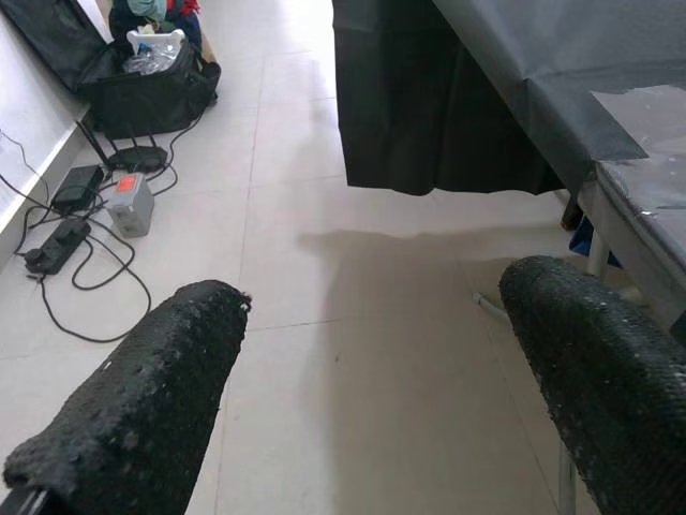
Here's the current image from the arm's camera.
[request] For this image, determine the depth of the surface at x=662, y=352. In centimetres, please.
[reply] 6.5 centimetres
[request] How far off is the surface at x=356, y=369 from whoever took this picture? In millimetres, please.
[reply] 911 millimetres
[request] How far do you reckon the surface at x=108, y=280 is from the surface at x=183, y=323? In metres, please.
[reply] 1.217 metres
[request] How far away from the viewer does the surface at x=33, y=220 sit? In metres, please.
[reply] 1.328 metres
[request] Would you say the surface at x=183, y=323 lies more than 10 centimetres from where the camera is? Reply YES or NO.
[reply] NO
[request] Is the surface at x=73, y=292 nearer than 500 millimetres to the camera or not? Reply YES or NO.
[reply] NO
